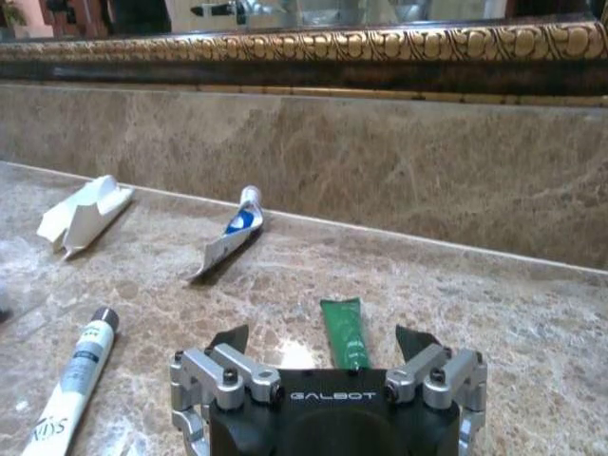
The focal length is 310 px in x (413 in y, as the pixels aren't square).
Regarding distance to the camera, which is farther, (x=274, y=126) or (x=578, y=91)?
(x=274, y=126)

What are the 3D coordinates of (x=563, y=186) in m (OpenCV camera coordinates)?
(0.260, -0.037, 0.311)

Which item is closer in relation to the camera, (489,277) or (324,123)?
(489,277)

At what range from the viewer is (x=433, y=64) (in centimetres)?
31.6

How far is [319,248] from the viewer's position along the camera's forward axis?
1.225ft

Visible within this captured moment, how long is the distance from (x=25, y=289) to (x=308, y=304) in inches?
11.92

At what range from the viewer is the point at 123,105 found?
0.496m

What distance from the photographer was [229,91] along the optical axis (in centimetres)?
42.2

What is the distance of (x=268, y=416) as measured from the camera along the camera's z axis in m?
0.114

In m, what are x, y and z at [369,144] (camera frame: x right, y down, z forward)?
(0.075, -0.081, 0.372)

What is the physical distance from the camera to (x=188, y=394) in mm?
151

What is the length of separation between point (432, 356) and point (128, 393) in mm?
215

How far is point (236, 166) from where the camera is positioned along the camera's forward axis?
45.1cm

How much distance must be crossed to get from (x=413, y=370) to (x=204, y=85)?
1.344 ft

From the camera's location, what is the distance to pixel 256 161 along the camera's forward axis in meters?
0.436

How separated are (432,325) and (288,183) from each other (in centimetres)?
23.5

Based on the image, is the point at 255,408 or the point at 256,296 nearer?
the point at 255,408
